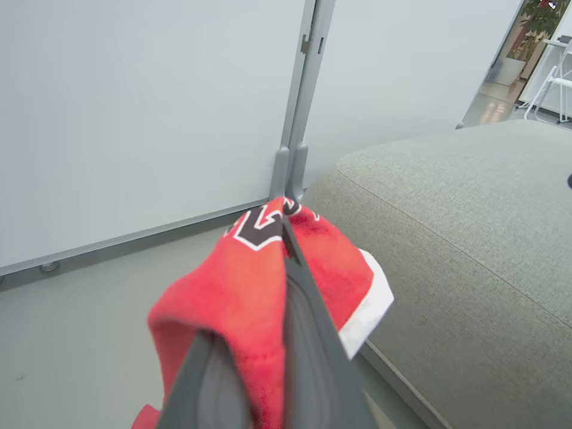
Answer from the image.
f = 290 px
### Say the depth of pixel column 271, row 49. Use cm. Round it. Digits only.
61

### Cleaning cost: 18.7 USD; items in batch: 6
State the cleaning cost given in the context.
18.7 USD

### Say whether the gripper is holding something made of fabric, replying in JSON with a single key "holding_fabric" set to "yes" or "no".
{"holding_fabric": "yes"}

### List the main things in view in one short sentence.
A red cloth in a gripper, a padded seat, pale panels, the floor, and a plant in the background are in view.

### I'm checking: pixel column 61, row 85 further than 80 cm from the camera?
No.

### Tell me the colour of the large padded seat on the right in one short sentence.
The padded seat is grey.

